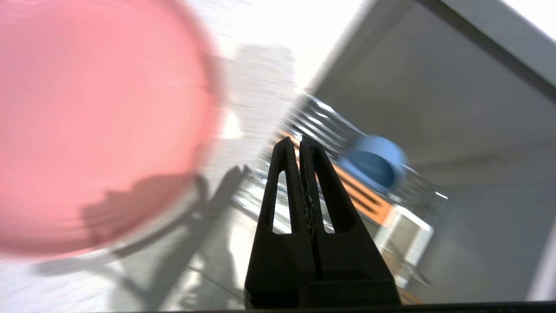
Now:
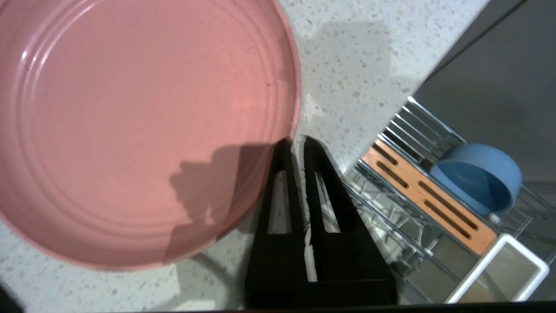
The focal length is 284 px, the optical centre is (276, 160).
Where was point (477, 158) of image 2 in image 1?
[375, 148]
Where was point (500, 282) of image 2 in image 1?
[400, 246]
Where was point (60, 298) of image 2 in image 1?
out of view
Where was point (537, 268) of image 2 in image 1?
[424, 230]
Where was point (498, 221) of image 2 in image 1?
[395, 197]
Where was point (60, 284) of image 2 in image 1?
out of view
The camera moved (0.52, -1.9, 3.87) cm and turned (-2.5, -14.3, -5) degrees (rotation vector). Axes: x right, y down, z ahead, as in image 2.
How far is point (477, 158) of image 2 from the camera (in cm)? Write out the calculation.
Match in image 1: (375, 148)
Lens distortion: small
Without the rotation = (375, 148) rotated by (2.5, 14.3, 5) degrees = (466, 146)
Parallax in y = 146 - 158 = -12 px
Pixels from centre = 146 - 160 = -14 px
Depth = (focal length * move down - pixels from centre * move ahead) / parallax = (284 * (-1.9) - (-14) * 3.87) / (-12) = (-539.6 - (-54.18)) / (-12) = -485.42 / (-12) = 40.5 cm
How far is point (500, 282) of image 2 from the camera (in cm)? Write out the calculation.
Match in image 1: (400, 246)
Lens distortion: small
Without the rotation = (400, 246) rotated by (2.5, 14.3, 5) degrees = (485, 260)
Parallax in y = 260 - 282 = -22 px
Pixels from centre = 260 - 160 = 100 px
Depth = (focal length * move down - pixels from centre * move ahead) / parallax = (284 * (-1.9) - 100 * 3.87) / (-22) = (-539.6 - 387) / (-22) = -926.6 / (-22) = 42.1 cm
